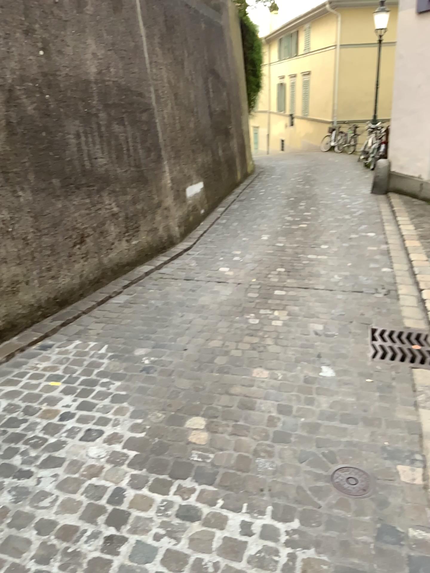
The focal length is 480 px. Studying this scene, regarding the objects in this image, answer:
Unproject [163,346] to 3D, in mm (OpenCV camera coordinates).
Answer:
(-337, 400, 3088)

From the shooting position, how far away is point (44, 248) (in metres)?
3.44

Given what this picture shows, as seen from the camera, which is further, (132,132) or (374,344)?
(132,132)

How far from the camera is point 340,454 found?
2104 millimetres

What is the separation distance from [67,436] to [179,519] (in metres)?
0.73

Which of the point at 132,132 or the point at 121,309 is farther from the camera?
the point at 132,132

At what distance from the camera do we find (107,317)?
355 centimetres

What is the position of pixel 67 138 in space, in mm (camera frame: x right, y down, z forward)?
(-1125, -1106, 3635)

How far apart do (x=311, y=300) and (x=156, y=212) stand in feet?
6.57

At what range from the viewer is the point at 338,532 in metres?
1.73

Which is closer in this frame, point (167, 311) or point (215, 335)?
point (215, 335)

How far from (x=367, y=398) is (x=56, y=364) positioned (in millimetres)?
1791

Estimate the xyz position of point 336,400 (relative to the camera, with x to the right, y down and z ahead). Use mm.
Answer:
(622, 601, 2490)

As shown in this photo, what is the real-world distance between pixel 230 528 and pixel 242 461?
0.36 meters

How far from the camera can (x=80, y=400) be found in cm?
251

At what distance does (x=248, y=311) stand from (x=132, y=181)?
1807 millimetres

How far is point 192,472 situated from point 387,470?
0.82 m

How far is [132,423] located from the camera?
2.33 m

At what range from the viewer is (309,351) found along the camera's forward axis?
9.84ft

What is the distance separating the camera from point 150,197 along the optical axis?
15.9 ft

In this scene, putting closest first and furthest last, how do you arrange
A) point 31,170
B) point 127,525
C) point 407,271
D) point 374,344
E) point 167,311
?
1. point 127,525
2. point 374,344
3. point 31,170
4. point 167,311
5. point 407,271

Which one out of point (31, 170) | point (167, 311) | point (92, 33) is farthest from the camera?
point (92, 33)

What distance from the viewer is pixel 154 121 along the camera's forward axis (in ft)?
16.2
